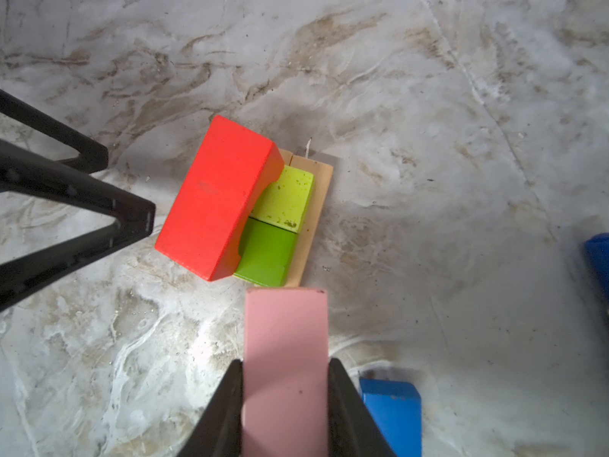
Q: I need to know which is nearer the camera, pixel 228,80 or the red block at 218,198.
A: Should be the red block at 218,198.
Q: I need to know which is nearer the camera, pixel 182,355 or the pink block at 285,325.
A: Should be the pink block at 285,325.
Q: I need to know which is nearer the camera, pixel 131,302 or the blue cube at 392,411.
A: Should be the blue cube at 392,411.
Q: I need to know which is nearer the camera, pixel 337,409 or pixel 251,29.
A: Should be pixel 337,409.
